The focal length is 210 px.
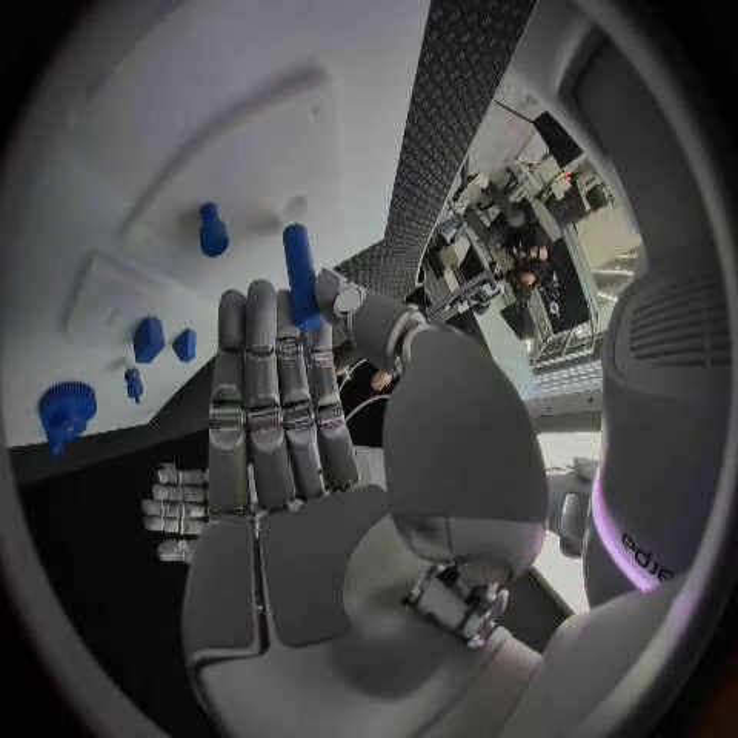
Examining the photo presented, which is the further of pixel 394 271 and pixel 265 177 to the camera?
pixel 394 271

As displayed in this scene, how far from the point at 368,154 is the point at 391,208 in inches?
2.89

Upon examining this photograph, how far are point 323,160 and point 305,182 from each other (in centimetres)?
1.5

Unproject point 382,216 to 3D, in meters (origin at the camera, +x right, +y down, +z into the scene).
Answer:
(0.016, -0.116, 0.178)

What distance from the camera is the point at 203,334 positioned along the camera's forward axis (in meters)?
0.151

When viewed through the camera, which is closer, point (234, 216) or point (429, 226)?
point (234, 216)

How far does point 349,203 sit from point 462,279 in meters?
1.502

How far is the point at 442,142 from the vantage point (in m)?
0.122

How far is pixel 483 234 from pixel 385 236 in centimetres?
242.7

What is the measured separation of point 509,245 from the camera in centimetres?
201.7

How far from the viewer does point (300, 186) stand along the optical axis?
99 millimetres

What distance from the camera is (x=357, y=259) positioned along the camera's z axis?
232 mm

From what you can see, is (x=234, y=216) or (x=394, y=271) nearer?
(x=234, y=216)

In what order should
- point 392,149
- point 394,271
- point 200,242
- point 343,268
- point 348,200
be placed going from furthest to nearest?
1. point 394,271
2. point 343,268
3. point 348,200
4. point 392,149
5. point 200,242

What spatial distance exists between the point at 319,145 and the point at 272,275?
3.88 inches

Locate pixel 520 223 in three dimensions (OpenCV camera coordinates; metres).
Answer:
(1.598, -1.183, 1.591)

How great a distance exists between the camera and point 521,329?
2507mm

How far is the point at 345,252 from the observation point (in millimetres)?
202

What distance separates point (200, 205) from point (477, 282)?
51.42 inches

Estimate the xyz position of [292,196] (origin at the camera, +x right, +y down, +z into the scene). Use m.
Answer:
(-0.043, -0.080, 0.101)

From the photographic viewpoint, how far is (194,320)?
0.420ft

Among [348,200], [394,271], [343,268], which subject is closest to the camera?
[348,200]

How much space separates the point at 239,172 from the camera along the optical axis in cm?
6.8
